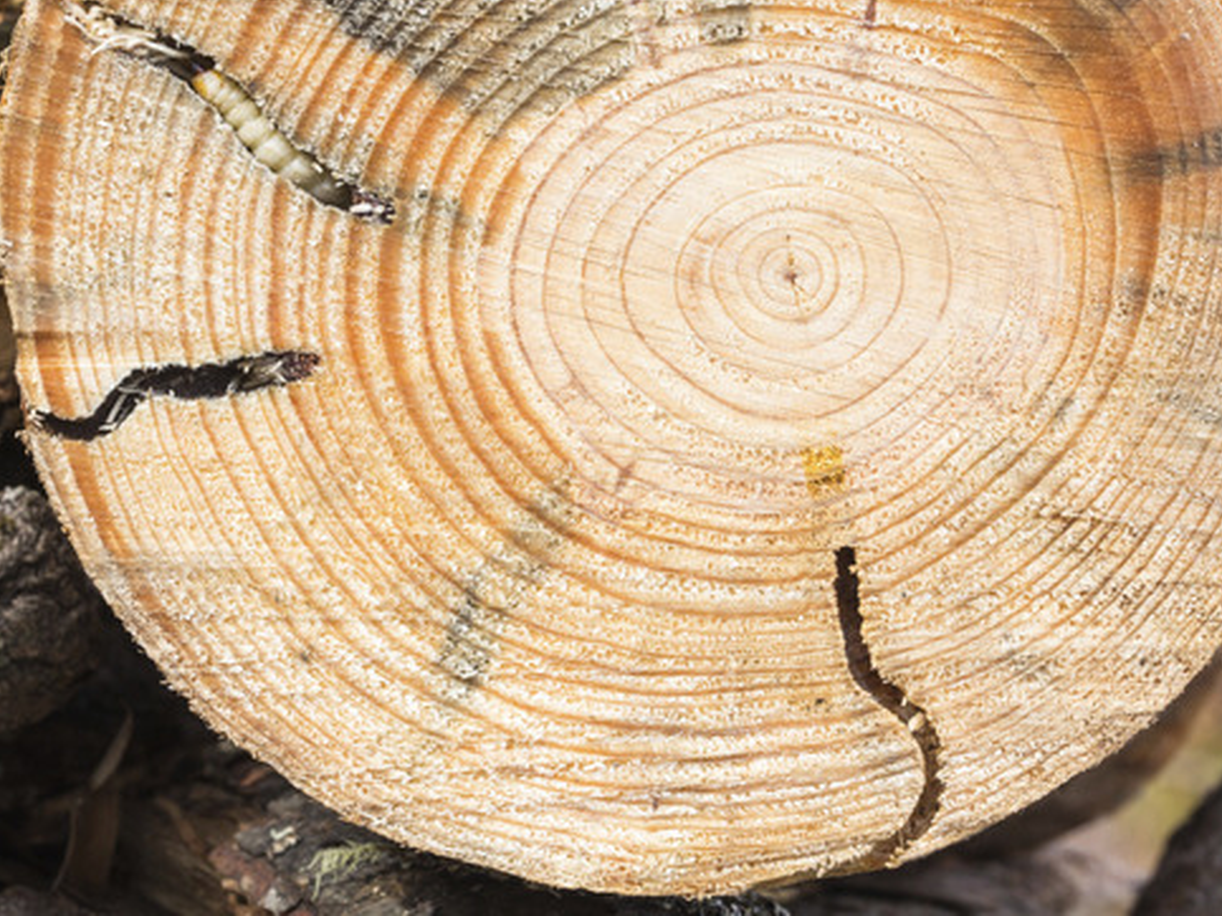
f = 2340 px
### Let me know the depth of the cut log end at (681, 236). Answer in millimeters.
367

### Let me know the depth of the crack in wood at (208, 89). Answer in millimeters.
358

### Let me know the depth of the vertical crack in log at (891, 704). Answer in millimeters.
373

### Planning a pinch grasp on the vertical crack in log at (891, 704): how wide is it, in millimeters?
5

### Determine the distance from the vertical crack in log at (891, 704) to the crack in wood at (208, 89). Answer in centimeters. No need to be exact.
14

